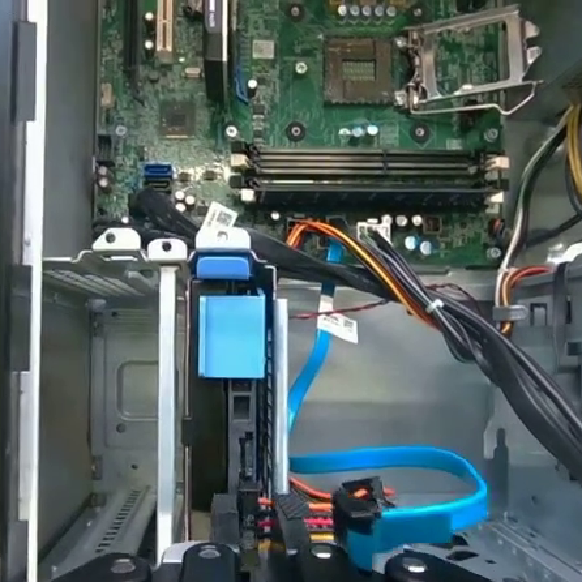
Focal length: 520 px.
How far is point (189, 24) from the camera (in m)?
0.31
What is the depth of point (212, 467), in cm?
16.8
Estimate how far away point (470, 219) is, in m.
0.31
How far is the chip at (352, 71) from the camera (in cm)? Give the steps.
Physical span ≈ 4.0 cm
Endpoints: (325, 71), (392, 71)
Apparent span = 392 - 325 = 67 px
Depth = focal length * physical span / apparent span = 520 * 4.0 / 67 = 31.0 cm
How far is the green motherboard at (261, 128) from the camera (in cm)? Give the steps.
Physical span ≈ 24.1 cm
Endpoints: (99, 124), (500, 134)
Apparent span = sqrt((500 - 99)^2 + (134 - 124)^2) = 401 px
Depth = focal length * physical span / apparent span = 520 * 24.1 / 401 = 31.3 cm
